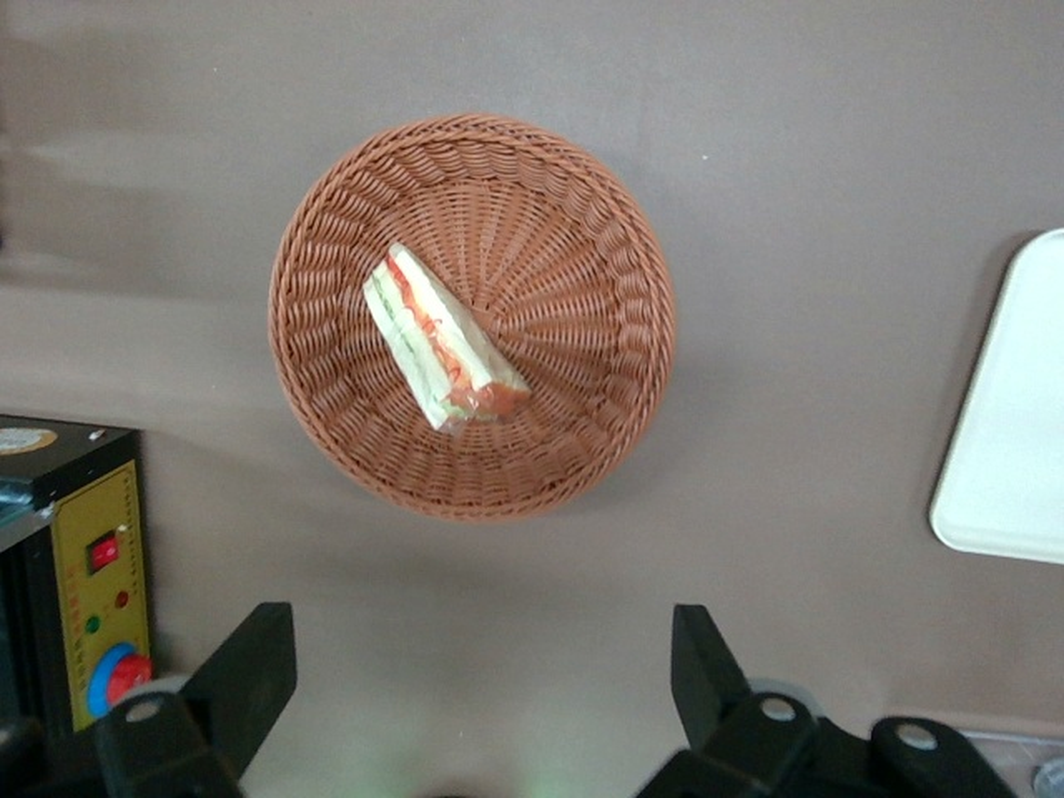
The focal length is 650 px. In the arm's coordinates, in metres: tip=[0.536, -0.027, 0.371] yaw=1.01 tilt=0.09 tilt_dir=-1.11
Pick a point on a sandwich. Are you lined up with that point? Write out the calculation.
Sandwich: at (441, 343)
Spot straight below the gripper: (539, 364)
Gap right in the image ≈ -0.060 m
Gap up in the image ≈ 0.030 m
Image right, in the arm's axes = (cos(yaw), sin(yaw)) = (cos(1.01), sin(1.01)) = (0.532, 0.847)
Image up, in the arm's axes = (-sin(yaw), cos(yaw)) = (-0.847, 0.532)
Move = gap right · image right + gap up · image up = -0.060 · (0.532, 0.847) + 0.030 · (-0.847, 0.532) = (-0.057, -0.035) m
New position = tip + move = (0.536, -0.027) + (-0.057, -0.035) = (0.479, -0.062) m
Length of the move = √((-0.057)² + (-0.035)²) = 0.067 m
Lined up (within 0.02 m)? 0.067 ≥ 0.02, so no
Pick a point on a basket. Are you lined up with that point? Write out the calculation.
Basket: at (581, 233)
Spot straight below the gripper: (539, 364)
Gap right in the image ≈ 0.033 m
Gap up in the image ≈ 0.098 m
Image right, in the arm's axes = (cos(yaw), sin(yaw)) = (cos(1.01), sin(1.01)) = (0.532, 0.847)
Image up, in the arm's axes = (-sin(yaw), cos(yaw)) = (-0.847, 0.532)
Move = gap right · image right + gap up · image up = 0.033 · (0.532, 0.847) + 0.098 · (-0.847, 0.532) = (-0.065, 0.080) m
New position = tip + move = (0.536, -0.027) + (-0.065, 0.080) = (0.471, 0.053) m
Length of the move = √((-0.065)² + 0.080²) = 0.103 m
Lined up (within 0.02 m)? 0.103 ≥ 0.02, so no
